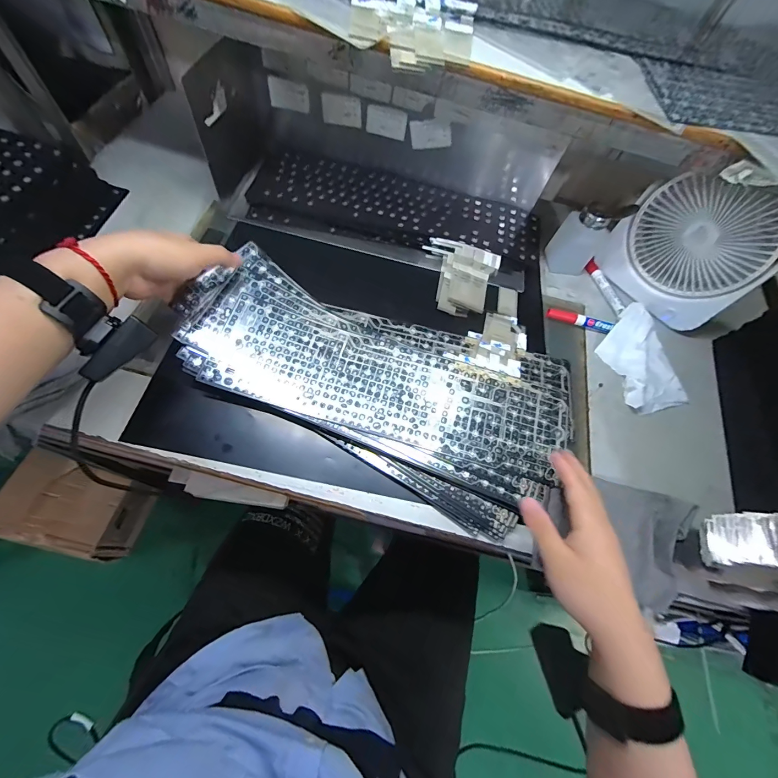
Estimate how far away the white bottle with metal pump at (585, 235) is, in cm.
54.4
